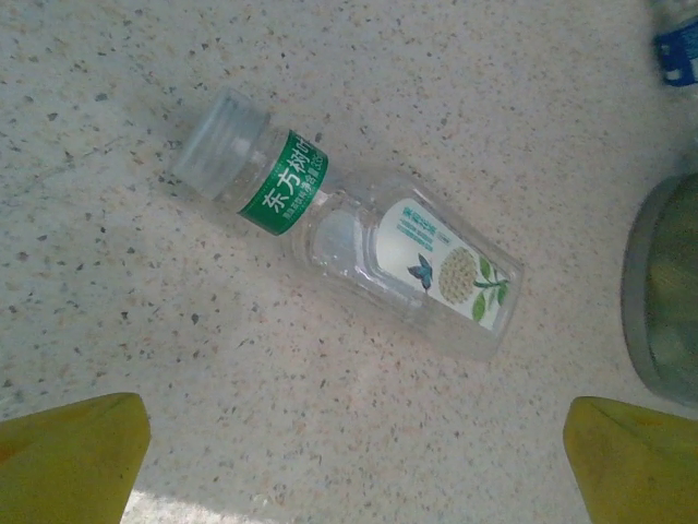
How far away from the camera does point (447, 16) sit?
0.832ft

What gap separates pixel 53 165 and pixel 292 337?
123 millimetres

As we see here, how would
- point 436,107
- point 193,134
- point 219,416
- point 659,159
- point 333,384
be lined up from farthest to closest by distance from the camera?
point 659,159 → point 436,107 → point 333,384 → point 219,416 → point 193,134

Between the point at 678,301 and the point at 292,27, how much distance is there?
1.085ft

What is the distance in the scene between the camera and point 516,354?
11.43 inches

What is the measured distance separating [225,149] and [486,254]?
12.1cm

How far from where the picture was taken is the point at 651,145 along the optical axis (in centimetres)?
37.3

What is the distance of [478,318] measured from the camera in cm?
19.0

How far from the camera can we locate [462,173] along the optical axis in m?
0.262

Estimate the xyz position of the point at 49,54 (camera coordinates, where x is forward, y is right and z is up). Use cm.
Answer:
(15.8, -11.3, 7.8)

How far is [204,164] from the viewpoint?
14.7 centimetres

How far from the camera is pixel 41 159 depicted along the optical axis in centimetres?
15.8

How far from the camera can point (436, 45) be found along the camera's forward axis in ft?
0.820

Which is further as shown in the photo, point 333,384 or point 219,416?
point 333,384

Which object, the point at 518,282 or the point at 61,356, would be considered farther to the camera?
the point at 518,282

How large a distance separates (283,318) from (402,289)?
6.6 centimetres

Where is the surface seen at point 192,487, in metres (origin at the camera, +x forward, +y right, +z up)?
(0.187, -0.070, -0.101)
